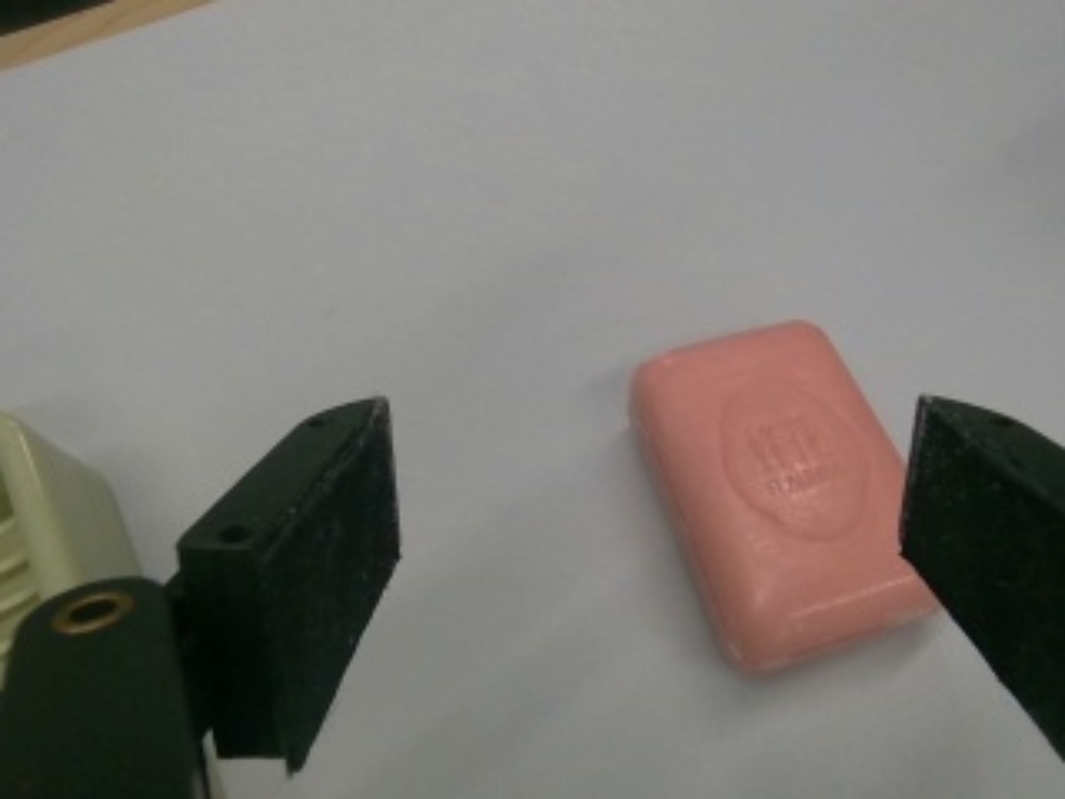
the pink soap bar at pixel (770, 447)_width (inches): 2.0
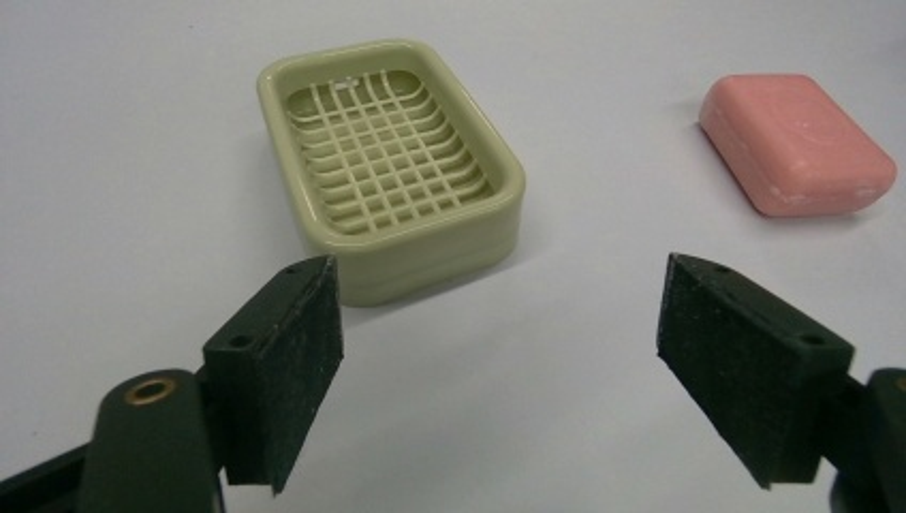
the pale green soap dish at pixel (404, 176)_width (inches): 3.3
